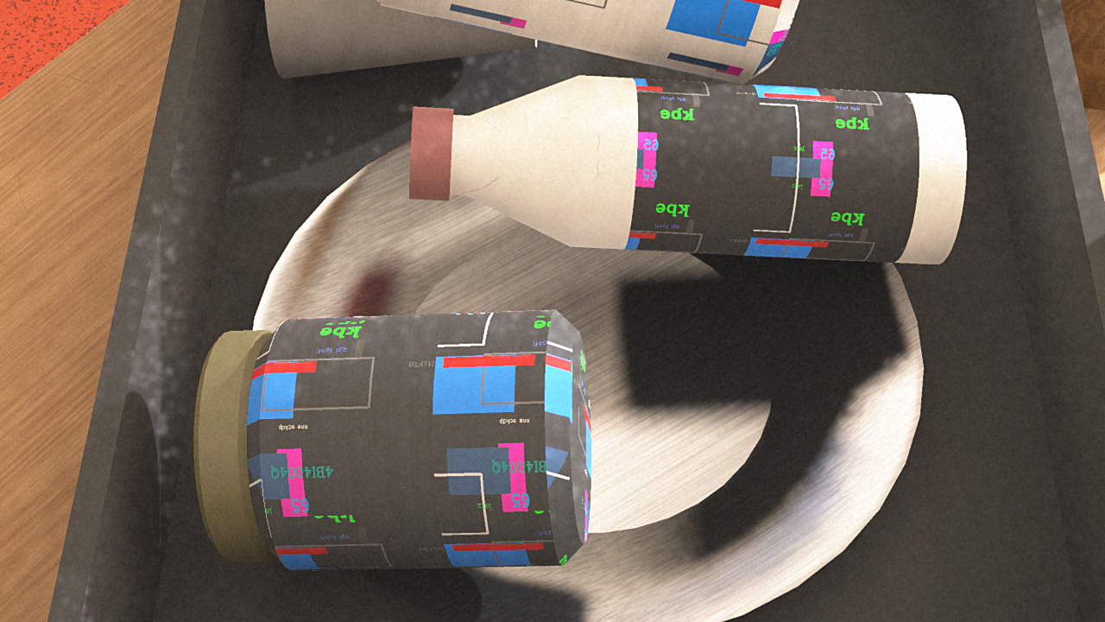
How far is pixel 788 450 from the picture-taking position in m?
0.582

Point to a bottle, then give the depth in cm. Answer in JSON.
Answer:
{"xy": [709, 168], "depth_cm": 56.9}

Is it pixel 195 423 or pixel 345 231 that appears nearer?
pixel 195 423

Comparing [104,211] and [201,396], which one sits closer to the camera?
[201,396]

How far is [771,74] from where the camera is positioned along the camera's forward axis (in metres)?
0.698

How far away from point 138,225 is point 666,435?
18.0 cm

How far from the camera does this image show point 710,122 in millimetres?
572

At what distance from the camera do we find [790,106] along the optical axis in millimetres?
578

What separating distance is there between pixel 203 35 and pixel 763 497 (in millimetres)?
244

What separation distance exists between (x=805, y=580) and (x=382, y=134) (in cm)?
23.8

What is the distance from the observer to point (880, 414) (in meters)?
0.581

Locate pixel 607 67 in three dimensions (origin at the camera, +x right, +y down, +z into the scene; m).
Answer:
(0.021, -0.094, 0.701)

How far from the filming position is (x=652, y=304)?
624mm

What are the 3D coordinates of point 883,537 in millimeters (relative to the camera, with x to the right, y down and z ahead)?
(104, 71, 572)

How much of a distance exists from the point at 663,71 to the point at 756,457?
0.598 feet

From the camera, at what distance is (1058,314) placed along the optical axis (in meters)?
0.582

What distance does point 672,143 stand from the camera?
569 millimetres
